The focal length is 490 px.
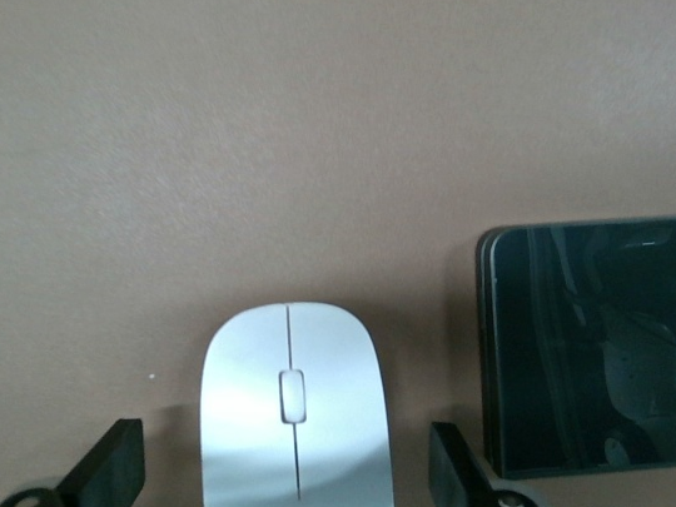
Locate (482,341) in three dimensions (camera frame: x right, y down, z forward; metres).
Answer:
(0.049, 0.030, 0.166)

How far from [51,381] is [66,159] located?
0.075 metres

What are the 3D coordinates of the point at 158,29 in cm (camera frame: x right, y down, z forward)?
(-6.0, -7.5, 15.9)

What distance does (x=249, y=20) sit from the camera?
162mm

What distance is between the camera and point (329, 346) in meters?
0.153

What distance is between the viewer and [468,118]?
0.169 metres

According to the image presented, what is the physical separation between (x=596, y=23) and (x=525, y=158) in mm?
54

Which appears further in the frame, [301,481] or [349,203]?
[349,203]

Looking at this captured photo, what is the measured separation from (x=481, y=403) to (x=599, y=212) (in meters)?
0.080

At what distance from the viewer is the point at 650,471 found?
7.05 inches

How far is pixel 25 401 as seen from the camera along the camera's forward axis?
6.28 inches

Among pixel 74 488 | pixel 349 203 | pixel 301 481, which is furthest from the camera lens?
pixel 349 203

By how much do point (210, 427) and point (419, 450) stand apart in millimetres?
74

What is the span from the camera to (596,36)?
17.2 cm

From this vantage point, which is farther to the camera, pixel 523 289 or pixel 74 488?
pixel 523 289

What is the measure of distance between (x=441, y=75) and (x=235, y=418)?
13.1 cm

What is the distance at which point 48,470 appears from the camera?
0.161 meters

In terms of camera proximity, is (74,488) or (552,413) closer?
(74,488)

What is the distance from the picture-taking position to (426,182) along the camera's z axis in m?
0.169

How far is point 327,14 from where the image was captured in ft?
0.538

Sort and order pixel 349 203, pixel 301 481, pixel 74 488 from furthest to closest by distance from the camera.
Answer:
pixel 349 203 → pixel 301 481 → pixel 74 488

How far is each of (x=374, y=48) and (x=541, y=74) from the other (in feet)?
0.194

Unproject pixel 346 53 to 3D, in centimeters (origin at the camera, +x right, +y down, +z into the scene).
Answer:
(0.3, -6.8, 16.5)
